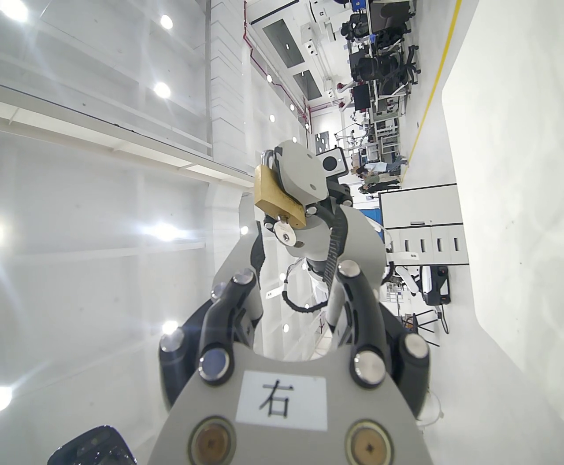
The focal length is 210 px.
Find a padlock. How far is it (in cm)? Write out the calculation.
Location: (276, 198)
Edges: (263, 211), (285, 193)
Apparent size = √((285 − 263)² + (211 − 193)²) = 28 px
Real size ≈ 2.1 cm
Distance from the camera = focal length × real size / apparent size = 210 × 2.1 / 28 = 15.8 cm
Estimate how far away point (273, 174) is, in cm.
15.3
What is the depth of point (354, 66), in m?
3.956
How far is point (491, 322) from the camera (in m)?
0.427
